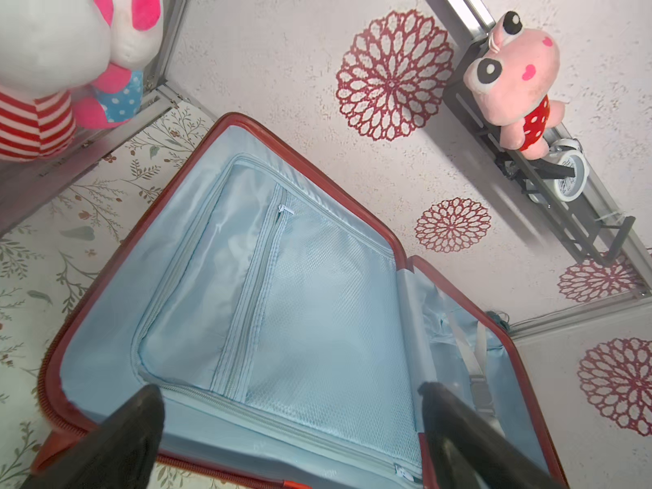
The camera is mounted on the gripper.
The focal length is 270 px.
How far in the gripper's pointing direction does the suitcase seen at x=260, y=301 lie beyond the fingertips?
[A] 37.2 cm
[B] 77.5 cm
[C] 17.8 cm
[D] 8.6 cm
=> C
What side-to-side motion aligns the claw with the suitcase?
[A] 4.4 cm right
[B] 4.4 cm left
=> B
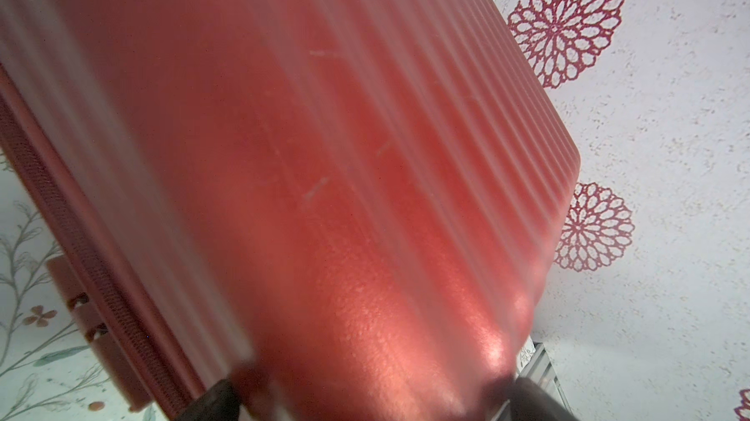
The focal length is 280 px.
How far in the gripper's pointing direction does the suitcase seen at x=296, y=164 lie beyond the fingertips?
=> 0.9 cm
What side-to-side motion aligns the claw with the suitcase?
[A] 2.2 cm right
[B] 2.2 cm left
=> B
